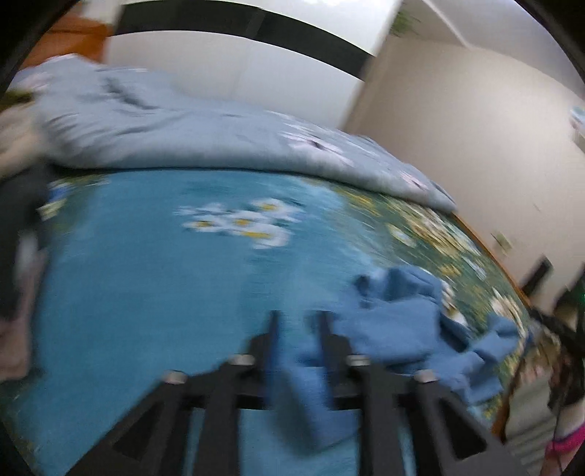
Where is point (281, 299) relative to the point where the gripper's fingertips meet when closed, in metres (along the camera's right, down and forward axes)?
(-0.018, 0.017, 0.140)

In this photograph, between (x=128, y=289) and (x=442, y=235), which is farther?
(x=442, y=235)

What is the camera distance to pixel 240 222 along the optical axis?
1.179ft

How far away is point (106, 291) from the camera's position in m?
0.187

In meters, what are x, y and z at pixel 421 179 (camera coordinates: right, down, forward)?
(0.537, -0.335, 0.819)

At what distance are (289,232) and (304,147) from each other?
319mm

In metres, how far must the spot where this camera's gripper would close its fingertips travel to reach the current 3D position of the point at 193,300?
0.152

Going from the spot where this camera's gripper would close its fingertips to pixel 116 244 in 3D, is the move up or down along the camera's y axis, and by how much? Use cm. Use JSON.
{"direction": "up", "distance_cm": 5.2}

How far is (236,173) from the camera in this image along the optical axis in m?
0.480

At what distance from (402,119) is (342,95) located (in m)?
1.312

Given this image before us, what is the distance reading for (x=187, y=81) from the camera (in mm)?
1058

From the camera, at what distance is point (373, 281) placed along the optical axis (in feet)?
1.052

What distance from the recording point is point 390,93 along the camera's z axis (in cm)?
234.6

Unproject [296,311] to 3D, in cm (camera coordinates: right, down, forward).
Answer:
(0.0, 6.4, 26.4)

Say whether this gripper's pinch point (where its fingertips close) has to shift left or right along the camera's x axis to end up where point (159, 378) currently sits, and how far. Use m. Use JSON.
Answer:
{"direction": "left", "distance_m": 0.123}

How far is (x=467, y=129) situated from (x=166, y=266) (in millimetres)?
2689

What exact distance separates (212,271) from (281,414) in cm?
18.5

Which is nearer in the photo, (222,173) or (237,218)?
(237,218)

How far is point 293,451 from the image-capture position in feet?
0.464

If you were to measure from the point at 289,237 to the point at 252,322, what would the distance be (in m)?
0.174

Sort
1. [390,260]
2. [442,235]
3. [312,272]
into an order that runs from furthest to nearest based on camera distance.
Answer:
[442,235] > [390,260] > [312,272]

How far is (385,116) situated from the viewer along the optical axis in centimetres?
250.8

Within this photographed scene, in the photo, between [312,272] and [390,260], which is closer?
[312,272]

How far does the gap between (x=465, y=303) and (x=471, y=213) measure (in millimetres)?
1925

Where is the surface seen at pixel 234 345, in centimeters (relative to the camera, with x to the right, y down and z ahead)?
(-6.2, 8.8, 20.7)

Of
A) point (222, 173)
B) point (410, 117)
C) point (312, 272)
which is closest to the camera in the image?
point (312, 272)

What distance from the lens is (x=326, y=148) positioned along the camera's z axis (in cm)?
60.5
